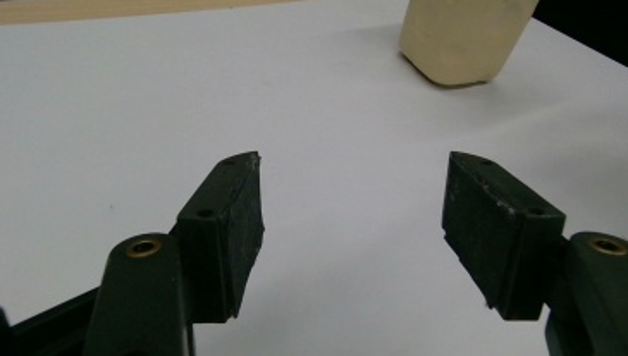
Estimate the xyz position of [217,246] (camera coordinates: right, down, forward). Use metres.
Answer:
(-0.019, 0.014, 0.075)

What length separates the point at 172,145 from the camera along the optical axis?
0.24m

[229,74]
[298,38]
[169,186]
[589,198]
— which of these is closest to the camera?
[169,186]

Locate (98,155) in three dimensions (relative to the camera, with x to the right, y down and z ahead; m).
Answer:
(-0.128, -0.013, 0.226)

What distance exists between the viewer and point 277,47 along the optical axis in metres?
0.35

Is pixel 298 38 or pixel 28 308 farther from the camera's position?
pixel 298 38

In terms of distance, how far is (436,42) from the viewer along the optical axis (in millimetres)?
308

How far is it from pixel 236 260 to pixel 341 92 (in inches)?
9.73

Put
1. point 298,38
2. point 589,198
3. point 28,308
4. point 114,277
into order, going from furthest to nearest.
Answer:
1. point 298,38
2. point 589,198
3. point 28,308
4. point 114,277

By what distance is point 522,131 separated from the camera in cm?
30.3

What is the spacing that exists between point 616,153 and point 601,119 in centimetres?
5.2

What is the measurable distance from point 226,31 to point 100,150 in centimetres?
18.3

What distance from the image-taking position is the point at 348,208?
22.1 centimetres

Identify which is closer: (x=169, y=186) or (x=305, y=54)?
(x=169, y=186)

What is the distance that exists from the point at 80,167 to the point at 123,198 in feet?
0.12

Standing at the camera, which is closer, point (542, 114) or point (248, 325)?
point (248, 325)

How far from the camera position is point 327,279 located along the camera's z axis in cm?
18.7

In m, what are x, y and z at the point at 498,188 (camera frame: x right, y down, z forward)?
(0.042, 0.002, 0.084)

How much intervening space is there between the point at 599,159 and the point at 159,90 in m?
0.35

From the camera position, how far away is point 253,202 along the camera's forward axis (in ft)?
0.32

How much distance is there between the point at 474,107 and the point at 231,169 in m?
0.28

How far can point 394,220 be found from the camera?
0.22 meters

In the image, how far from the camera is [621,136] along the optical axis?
0.32 metres
